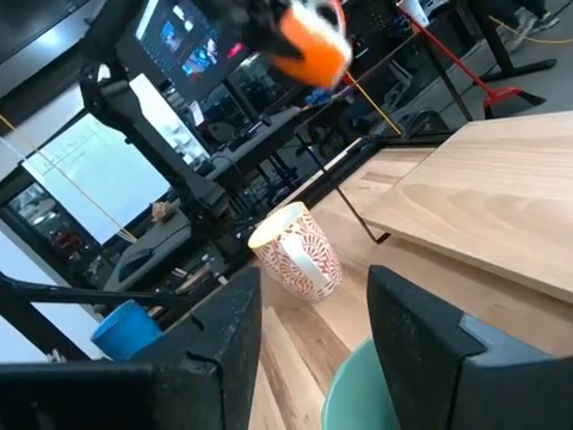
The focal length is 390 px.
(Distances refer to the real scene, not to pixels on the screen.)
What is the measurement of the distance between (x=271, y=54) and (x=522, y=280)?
428mm

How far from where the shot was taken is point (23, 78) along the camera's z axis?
121.85 inches

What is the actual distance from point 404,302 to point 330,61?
518 millimetres

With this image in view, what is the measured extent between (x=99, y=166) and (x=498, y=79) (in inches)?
133.55

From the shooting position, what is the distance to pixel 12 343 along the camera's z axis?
8.706ft

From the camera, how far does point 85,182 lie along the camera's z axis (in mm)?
3280

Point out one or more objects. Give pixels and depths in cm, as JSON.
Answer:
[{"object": "orange mug", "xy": [309, 43], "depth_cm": 53.5}]

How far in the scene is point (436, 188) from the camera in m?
0.425

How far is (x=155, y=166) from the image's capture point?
2.275 ft

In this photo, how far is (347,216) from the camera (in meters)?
0.636

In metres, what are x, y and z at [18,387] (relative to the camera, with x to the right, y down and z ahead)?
(-0.024, 0.016, 0.035)

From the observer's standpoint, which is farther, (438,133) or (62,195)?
(62,195)

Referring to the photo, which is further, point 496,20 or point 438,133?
point 496,20

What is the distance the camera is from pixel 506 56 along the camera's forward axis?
10.075 feet

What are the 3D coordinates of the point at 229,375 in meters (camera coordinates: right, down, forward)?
(-0.009, 0.026, 0.063)

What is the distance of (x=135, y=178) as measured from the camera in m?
3.365

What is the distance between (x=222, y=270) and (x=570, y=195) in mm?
580

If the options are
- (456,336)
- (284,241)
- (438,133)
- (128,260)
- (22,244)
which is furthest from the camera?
(22,244)
